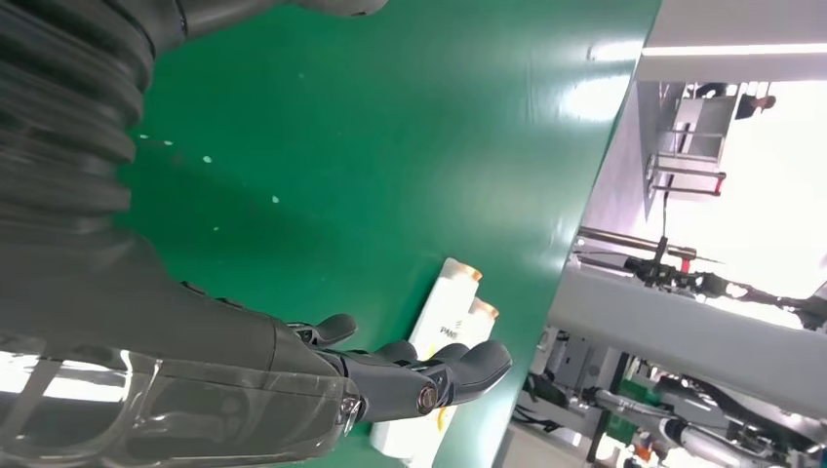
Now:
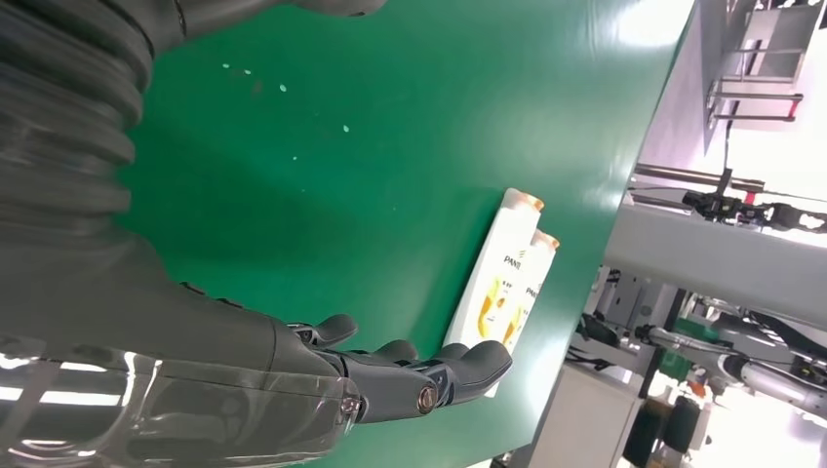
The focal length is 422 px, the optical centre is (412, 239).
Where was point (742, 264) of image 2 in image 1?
[678, 329]
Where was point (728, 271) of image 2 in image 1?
[666, 336]
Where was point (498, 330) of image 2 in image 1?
hidden
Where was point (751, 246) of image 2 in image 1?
[684, 313]
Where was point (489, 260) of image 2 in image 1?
[425, 330]
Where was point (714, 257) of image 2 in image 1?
[653, 322]
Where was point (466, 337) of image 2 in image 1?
hidden
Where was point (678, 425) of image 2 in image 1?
out of view
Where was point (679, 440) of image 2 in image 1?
out of view
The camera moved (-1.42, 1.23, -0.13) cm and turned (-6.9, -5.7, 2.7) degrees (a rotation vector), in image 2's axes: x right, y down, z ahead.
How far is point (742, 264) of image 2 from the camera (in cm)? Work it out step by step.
Match in image 1: (678, 329)
Lens distortion: small
Without the rotation = (678, 329) rotated by (6.9, 5.7, -2.7) degrees = (739, 267)
Disparity in x = 739 - 742 = -3 px, too small to triangulate
Estimated depth ≈ 120.8 cm
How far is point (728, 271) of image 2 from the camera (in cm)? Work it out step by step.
Match in image 1: (666, 336)
Lens distortion: small
Without the rotation = (666, 336) rotated by (6.9, 5.7, -2.7) degrees = (725, 275)
Disparity in y = 275 - 271 = 4 px, too small to triangulate
Estimated depth ≈ 122.0 cm
